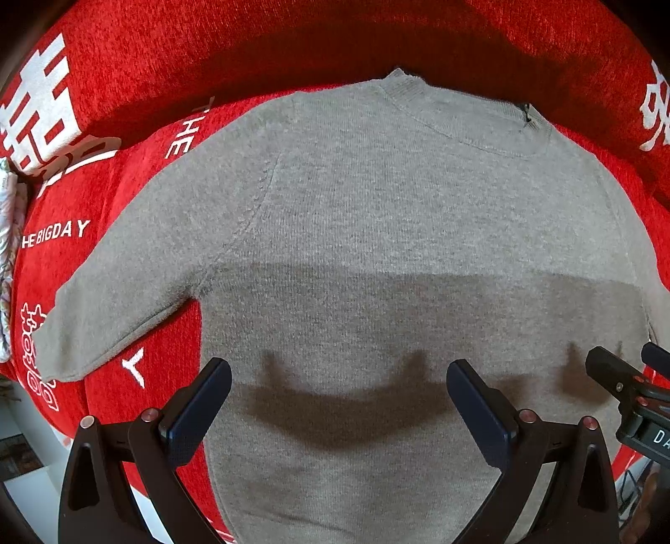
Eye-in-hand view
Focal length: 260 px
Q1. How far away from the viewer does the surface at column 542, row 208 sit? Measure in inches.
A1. 6.0 inches

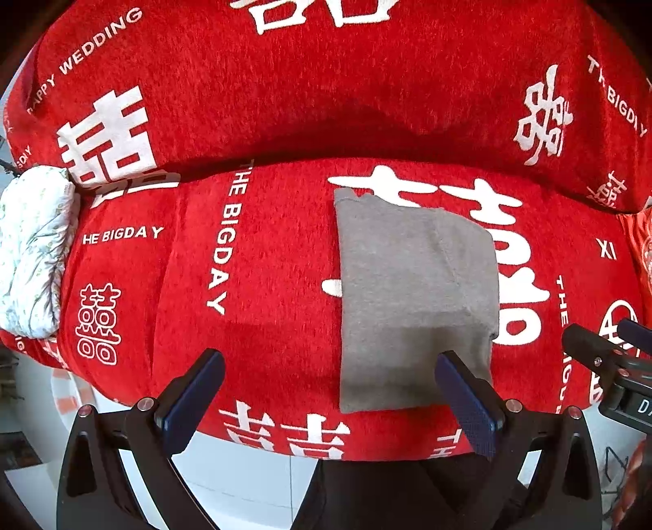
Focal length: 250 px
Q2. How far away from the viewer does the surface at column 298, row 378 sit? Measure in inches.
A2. 12.7 inches

